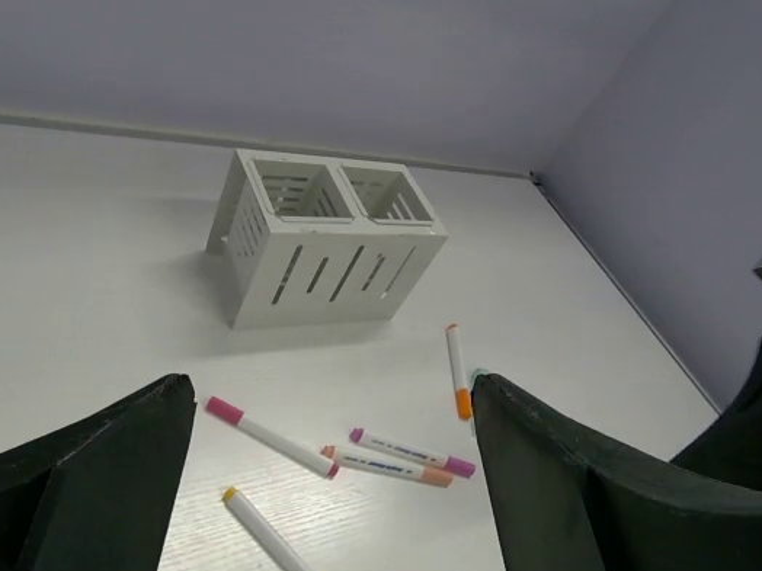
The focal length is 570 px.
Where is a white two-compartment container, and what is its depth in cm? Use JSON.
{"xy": [327, 243], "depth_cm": 48.8}
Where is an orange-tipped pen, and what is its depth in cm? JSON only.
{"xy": [461, 371], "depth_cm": 61.6}
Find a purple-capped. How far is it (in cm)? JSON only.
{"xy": [410, 455], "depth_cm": 51.5}
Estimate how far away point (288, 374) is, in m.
0.527
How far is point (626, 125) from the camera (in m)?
0.926
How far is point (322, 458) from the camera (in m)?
0.474
